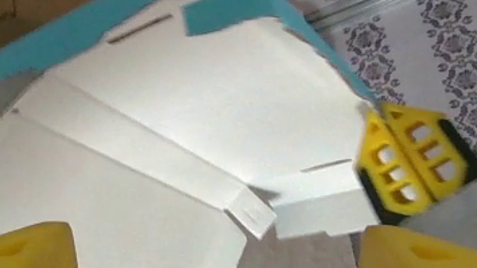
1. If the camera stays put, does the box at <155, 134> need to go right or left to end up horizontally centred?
right
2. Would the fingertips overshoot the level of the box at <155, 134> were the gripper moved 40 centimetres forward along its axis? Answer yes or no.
yes
